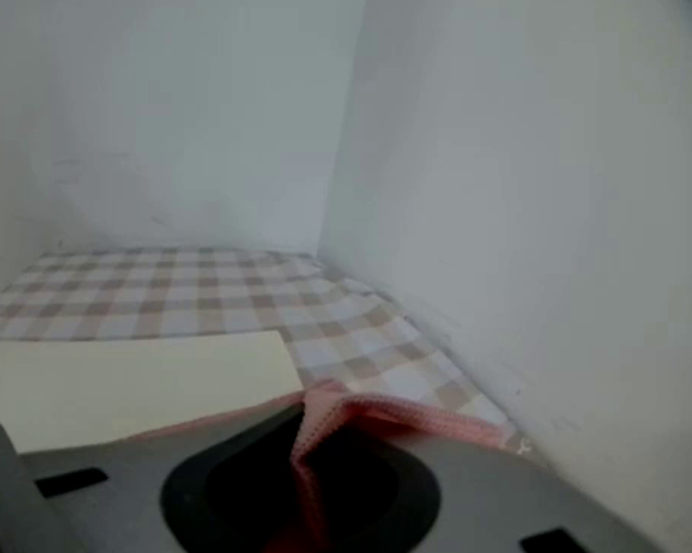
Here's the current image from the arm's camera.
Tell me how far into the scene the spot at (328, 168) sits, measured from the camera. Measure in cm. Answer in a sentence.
The spot at (328, 168) appears at a camera distance of 56.2 centimeters.
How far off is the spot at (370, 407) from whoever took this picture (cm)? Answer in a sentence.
Looking through the camera, the spot at (370, 407) is about 9.0 centimeters away.
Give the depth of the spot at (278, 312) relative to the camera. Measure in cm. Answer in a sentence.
From the viewpoint of this photo, the spot at (278, 312) is 30.1 centimeters away.
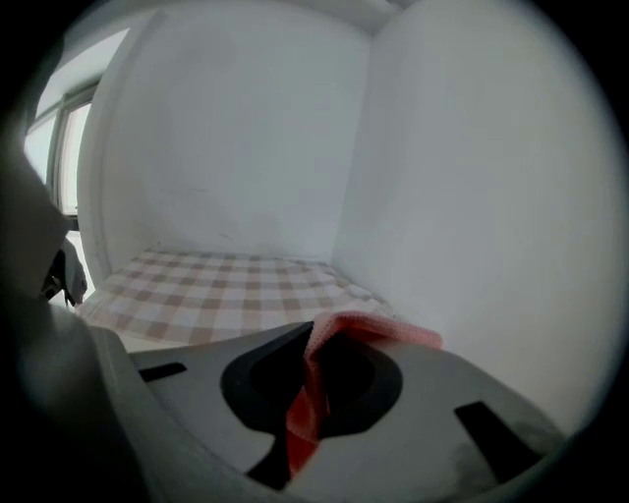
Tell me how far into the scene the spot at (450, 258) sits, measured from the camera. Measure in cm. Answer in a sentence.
The spot at (450, 258) appears at a camera distance of 20.5 centimeters.
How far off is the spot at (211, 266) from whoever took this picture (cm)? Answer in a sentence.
Looking through the camera, the spot at (211, 266) is about 34.8 centimeters away.
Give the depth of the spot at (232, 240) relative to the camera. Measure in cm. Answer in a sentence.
From the viewpoint of this photo, the spot at (232, 240) is 46.4 centimeters away.
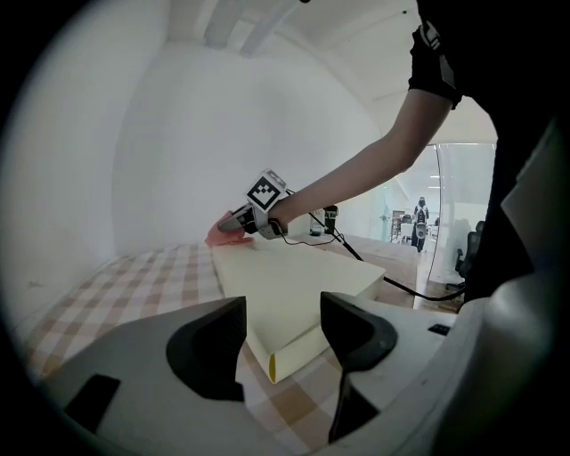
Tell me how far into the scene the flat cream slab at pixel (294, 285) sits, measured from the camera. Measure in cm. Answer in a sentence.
The flat cream slab at pixel (294, 285) appears at a camera distance of 15.7 centimeters.
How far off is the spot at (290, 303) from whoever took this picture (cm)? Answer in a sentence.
Looking through the camera, the spot at (290, 303) is about 13.2 centimeters away.
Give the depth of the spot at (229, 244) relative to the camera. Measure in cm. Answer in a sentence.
From the viewpoint of this photo, the spot at (229, 244) is 34.9 centimeters away.
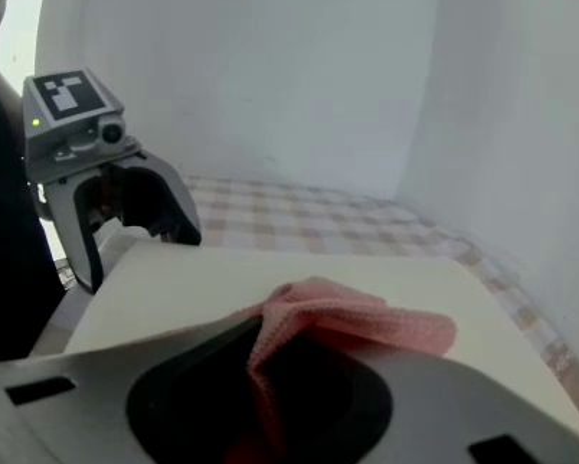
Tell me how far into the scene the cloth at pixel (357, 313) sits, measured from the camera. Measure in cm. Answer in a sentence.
The cloth at pixel (357, 313) appears at a camera distance of 9.6 centimeters.
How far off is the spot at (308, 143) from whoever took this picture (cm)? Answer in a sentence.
Looking through the camera, the spot at (308, 143) is about 54.7 centimeters away.
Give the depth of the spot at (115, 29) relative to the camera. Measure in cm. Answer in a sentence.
From the viewpoint of this photo, the spot at (115, 29) is 29.1 centimeters away.
